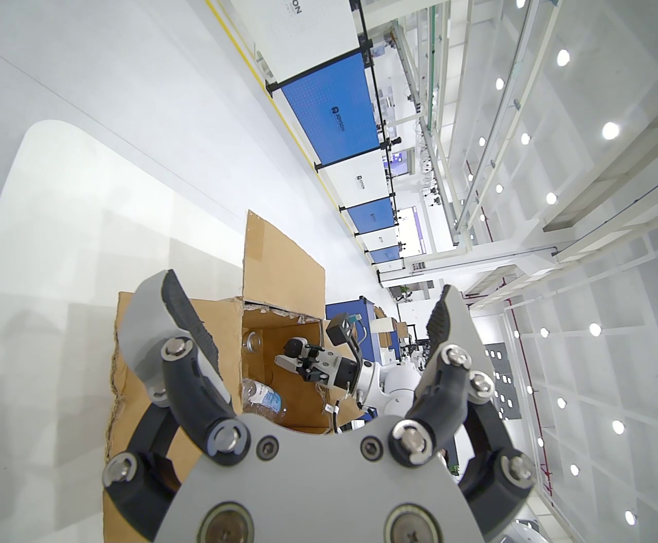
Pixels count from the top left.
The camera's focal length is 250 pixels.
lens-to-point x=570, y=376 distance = 5.4 m.
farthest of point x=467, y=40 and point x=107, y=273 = Point x=467, y=40.
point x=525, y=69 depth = 3.3 m.
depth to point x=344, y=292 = 4.0 m.
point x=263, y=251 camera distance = 0.3 m.
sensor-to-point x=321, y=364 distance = 0.5 m.
